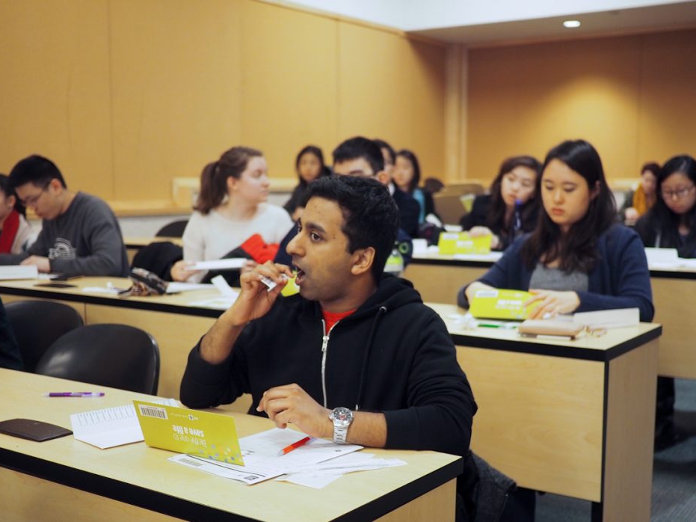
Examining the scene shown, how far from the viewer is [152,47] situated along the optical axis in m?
7.14

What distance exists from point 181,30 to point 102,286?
166 inches

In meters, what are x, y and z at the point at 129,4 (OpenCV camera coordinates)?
(-1.82, -2.15, 6.91)

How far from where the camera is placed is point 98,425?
175 centimetres

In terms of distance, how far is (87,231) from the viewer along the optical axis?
14.2 feet

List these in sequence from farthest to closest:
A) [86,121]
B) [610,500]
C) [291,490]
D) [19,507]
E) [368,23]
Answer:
[368,23], [86,121], [610,500], [19,507], [291,490]

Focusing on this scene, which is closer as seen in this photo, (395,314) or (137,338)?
(395,314)

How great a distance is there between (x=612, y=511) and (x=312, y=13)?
7.21 meters

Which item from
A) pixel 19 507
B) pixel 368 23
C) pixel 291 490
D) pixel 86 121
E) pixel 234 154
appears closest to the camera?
pixel 291 490

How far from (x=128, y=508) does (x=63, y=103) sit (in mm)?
5600

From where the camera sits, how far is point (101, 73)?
6.72m

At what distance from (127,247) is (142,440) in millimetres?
4400

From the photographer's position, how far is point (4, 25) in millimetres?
6003

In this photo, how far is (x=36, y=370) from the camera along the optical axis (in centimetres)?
255

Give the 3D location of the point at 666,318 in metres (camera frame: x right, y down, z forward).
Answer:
(1.48, 0.27, 3.85)

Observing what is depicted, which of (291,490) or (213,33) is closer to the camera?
(291,490)

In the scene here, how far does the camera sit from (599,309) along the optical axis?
9.40 ft

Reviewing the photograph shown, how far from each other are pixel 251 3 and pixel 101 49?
191cm

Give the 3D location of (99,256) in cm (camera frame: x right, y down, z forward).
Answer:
(-127, -2, 422)

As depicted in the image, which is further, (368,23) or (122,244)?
(368,23)

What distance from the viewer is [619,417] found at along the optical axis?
2513 mm

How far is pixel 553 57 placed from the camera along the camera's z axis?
10.9 m

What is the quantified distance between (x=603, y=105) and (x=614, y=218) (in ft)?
26.6
